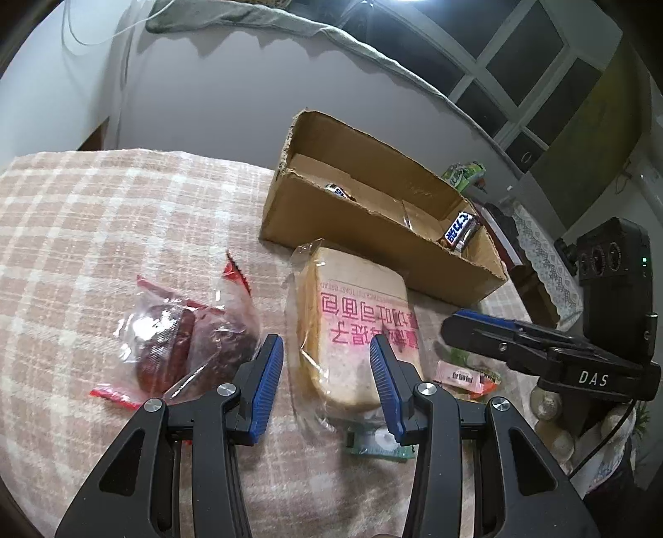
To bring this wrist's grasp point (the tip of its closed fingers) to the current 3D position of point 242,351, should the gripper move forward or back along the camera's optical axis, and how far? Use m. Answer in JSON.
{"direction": "back", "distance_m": 0.021}

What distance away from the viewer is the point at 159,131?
474 millimetres

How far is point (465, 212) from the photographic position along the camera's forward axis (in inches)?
11.69

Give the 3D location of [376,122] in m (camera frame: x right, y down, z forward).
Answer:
(0.143, -0.440, 0.629)

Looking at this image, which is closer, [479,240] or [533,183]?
[479,240]

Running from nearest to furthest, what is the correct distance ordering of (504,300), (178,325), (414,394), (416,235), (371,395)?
(414,394), (178,325), (371,395), (416,235), (504,300)

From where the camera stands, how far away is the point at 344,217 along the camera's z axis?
0.169 metres

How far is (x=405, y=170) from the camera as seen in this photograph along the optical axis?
12.13 inches

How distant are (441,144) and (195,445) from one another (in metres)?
0.946

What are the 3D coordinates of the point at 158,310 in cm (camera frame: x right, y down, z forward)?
(-7.9, 1.6, 10.1)

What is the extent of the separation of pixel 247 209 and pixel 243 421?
0.177m

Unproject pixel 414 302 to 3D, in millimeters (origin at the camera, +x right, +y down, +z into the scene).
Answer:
(85, 26, 234)

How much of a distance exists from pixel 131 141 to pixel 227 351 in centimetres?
71.0

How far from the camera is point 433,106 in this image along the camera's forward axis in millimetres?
602

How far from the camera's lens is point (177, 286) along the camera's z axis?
140 mm

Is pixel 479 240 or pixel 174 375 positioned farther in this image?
pixel 479 240

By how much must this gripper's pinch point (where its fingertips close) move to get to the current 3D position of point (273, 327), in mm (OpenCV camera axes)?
(-33, -2, 26)

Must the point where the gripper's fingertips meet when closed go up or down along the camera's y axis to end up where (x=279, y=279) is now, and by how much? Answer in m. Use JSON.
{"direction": "up", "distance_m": 0.032}

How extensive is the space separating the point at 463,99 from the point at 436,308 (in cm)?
181.0

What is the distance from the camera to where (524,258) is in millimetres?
1001

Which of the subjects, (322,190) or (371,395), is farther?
(322,190)

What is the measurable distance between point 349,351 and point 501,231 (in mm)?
1046

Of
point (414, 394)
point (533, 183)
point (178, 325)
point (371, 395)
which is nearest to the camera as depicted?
point (414, 394)

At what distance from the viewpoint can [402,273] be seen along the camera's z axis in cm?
21.7

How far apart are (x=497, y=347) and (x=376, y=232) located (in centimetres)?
11.1

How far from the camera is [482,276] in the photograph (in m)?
0.213

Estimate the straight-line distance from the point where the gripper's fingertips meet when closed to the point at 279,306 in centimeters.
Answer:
5.1
